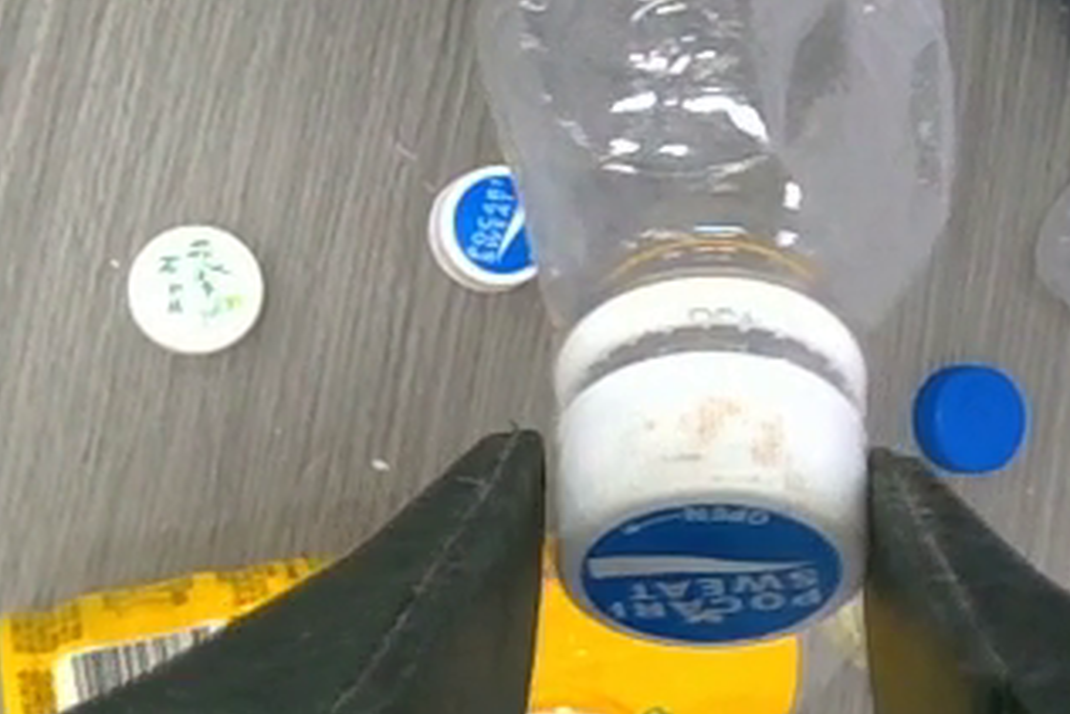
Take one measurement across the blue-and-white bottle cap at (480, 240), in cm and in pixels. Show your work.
True size ≈ 2.9 cm
Endpoints: (462, 176), (494, 290)
Size in pixels = √((494 − 462)² + (290 − 176)²) = 118 px
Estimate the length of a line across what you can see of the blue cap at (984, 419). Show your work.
True size ≈ 3.2 cm
Endpoints: (915, 419), (1027, 419)
Size in pixels = 1027 − 915 = 112 px
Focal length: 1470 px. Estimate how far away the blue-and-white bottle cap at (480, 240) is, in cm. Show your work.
Distance = focal length × true size / size in pixels = 1470 × 2.9 / 118 = 36.1 cm
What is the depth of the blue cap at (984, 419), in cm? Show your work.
Distance = focal length × true size / size in pixels = 1470 × 3.2 / 112 = 42.0 cm
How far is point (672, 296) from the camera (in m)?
0.136
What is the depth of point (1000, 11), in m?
0.424
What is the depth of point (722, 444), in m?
0.128
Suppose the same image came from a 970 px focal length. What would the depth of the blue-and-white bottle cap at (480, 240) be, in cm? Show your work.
Distance = focal length × true size / size in pixels = 970 × 2.9 / 118 = 23.8 cm
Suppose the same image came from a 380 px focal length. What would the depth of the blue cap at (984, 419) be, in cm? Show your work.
Distance = focal length × true size / size in pixels = 380 × 3.2 / 112 = 10.9 cm
